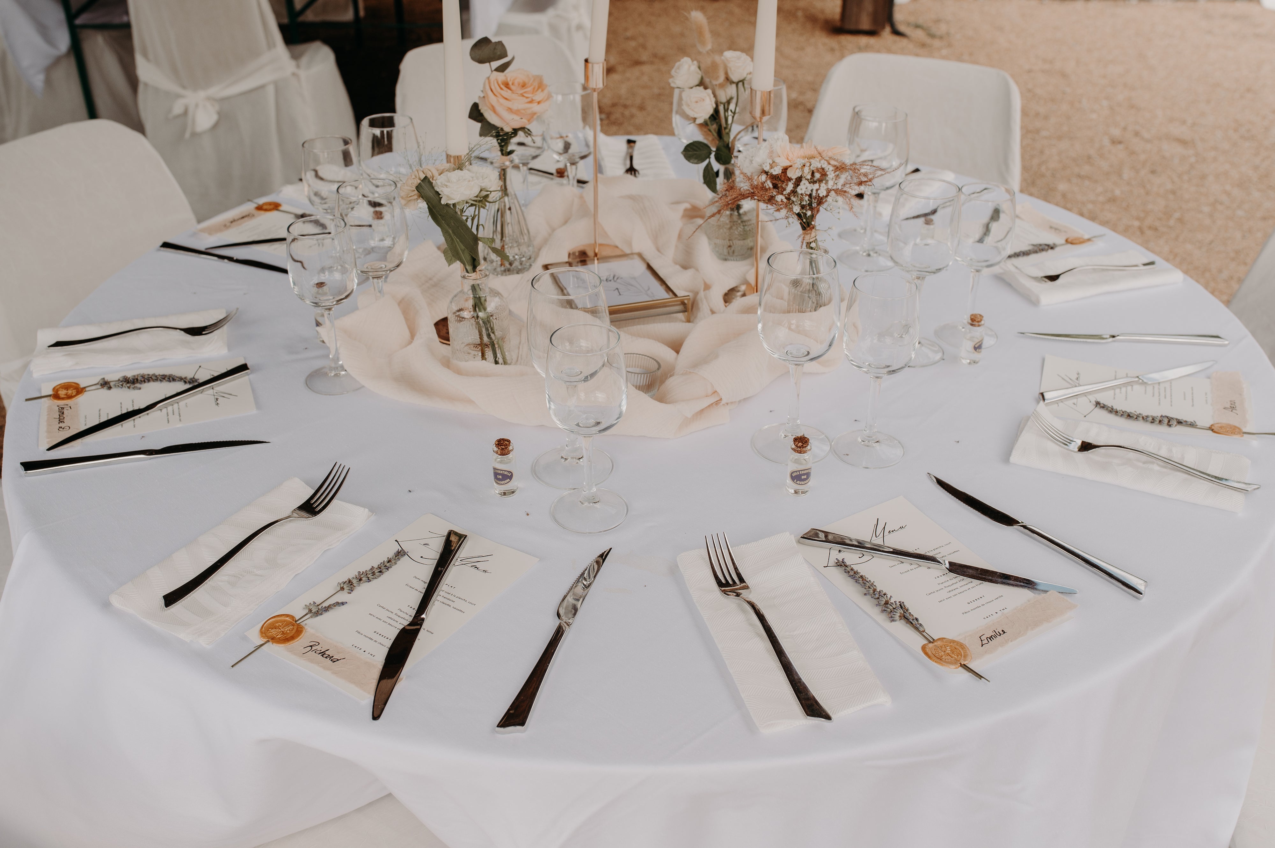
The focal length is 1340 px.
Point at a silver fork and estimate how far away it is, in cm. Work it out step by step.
Location: (1088, 446)
Opposite edges: (1032, 418), (1259, 487)
Size in pixels = sqrt((1259 - 1032)^2 + (487 - 418)^2) = 237 px
True size: about 21.2 cm
Distance = focal length * true size / size in pixels = 1340 * 21.2 / 237 = 119.9 cm
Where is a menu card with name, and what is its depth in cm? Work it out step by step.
Location: (396, 605)
Opposite edges: (283, 658), (513, 548)
Size in pixels = sqrt((513 - 283)^2 + (658 - 548)^2) = 255 px
True size: about 19.8 cm
Distance = focal length * true size / size in pixels = 1340 * 19.8 / 255 = 104.0 cm
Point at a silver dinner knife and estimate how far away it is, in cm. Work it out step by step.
Location: (931, 562)
Opposite edges: (804, 534), (1074, 593)
Size in pixels = sqrt((1074 - 804)^2 + (593 - 534)^2) = 276 px
True size: about 22.4 cm
Distance = focal length * true size / size in pixels = 1340 * 22.4 / 276 = 108.8 cm
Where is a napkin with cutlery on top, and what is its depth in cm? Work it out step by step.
Location: (239, 571)
Opposite edges: (139, 617), (353, 505)
Size in pixels = sqrt((353 - 139)^2 + (617 - 505)^2) = 242 px
True size: about 19.3 cm
Distance = focal length * true size / size in pixels = 1340 * 19.3 / 242 = 106.9 cm
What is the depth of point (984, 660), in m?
0.983
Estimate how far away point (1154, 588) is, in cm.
104.4
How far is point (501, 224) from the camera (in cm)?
143.5
